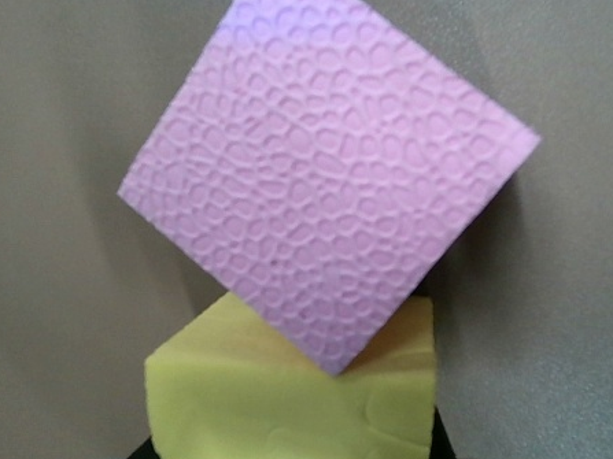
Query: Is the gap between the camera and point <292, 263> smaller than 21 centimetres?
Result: Yes
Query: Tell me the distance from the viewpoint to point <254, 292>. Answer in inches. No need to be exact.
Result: Depth: 4 inches.
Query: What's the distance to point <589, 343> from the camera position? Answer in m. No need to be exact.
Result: Roughly 0.15 metres from the viewpoint.
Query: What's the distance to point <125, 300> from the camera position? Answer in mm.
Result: Point <125, 300> sits about 194 millimetres away.
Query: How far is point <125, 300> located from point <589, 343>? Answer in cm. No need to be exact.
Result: Close to 15 centimetres.
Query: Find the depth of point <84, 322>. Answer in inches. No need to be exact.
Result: The depth is 8 inches.
